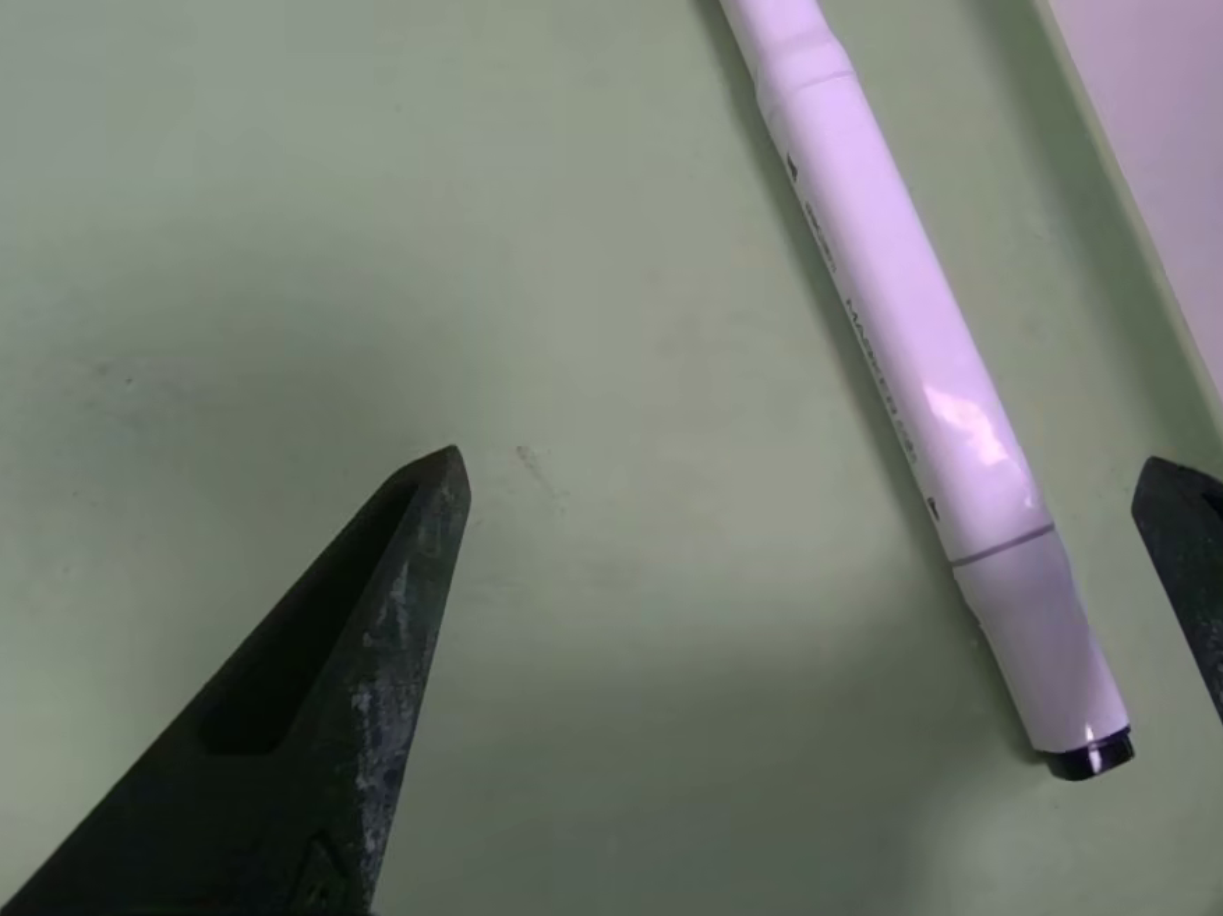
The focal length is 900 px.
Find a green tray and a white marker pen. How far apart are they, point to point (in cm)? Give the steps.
Green tray: at (258, 280), depth ≈ 15.0 cm
White marker pen: at (911, 375), depth ≈ 14.2 cm
Difference in the image plane ≈ 10.9 cm
Depth difference = 15.0 - 14.2 = 0.8 cm
Total distance = √(difference in the image plane² + depth difference²) = √(10.9² + 0.8²) = 10.9 cm
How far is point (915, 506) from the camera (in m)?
0.153
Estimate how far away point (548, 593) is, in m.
0.146
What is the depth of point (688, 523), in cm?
14.9
